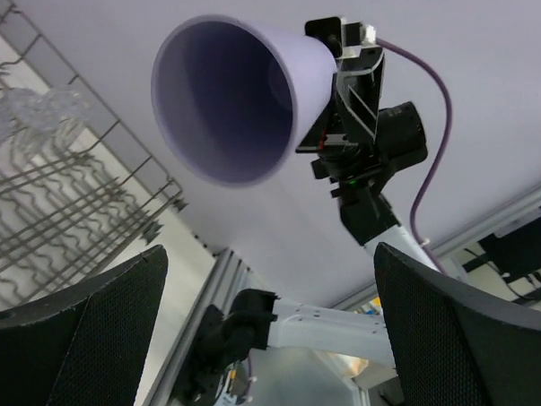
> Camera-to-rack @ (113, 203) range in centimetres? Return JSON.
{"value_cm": 61.9}
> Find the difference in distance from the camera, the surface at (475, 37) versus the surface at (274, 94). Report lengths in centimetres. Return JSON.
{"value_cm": 34.6}
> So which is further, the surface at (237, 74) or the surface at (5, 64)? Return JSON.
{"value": "surface at (5, 64)"}
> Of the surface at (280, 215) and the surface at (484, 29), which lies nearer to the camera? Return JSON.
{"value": "surface at (484, 29)"}
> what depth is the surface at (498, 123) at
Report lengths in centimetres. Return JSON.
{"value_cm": 69.3}
